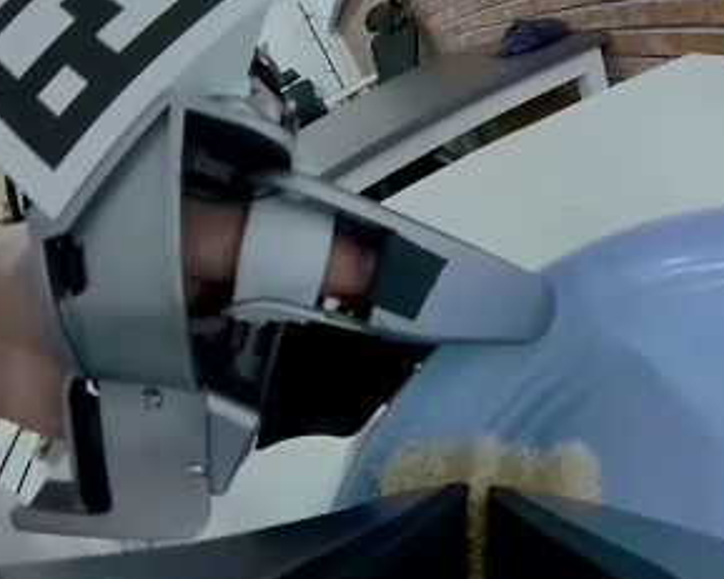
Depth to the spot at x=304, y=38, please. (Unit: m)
around 4.186 meters
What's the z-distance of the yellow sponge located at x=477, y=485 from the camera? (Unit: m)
around 0.104 meters
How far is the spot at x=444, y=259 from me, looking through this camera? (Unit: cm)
around 9.8 centimeters
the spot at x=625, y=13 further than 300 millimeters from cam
yep
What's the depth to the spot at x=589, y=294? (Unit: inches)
around 5.0 inches
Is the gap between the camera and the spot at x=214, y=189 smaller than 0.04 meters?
nope
